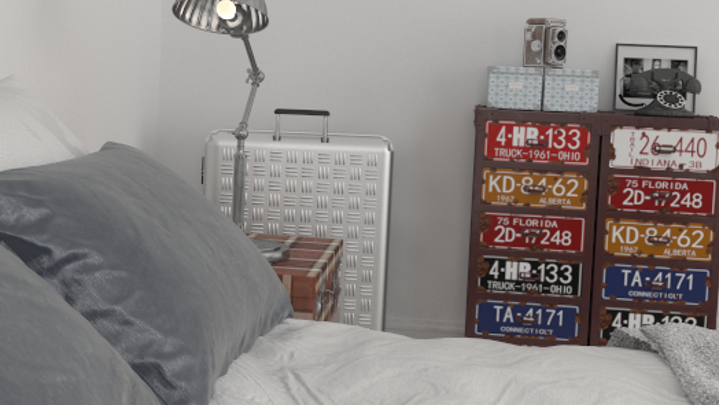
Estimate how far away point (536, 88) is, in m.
3.764
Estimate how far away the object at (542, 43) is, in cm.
382.2
